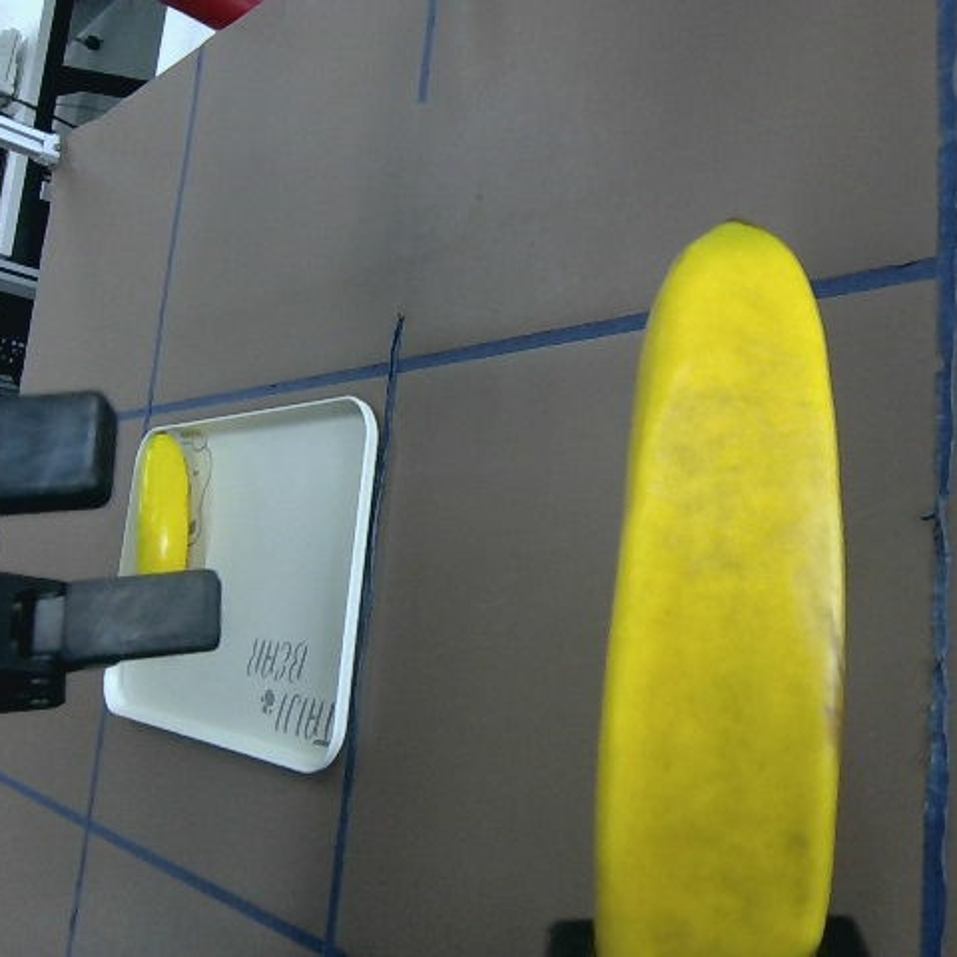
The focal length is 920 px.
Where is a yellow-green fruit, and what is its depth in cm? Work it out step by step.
Position in the image: (722, 688)
Endpoints: (616, 587), (841, 596)
Size in pixels = sqrt((841 - 616)**2 + (596 - 587)**2) = 225 px
Actual size ~ 3.5 cm
Distance from the camera = focal length * actual size / size in pixels = 920 * 3.5 / 225 = 14.3 cm
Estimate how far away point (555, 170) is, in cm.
58.3
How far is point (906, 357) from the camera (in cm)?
41.2
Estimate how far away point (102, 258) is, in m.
1.071
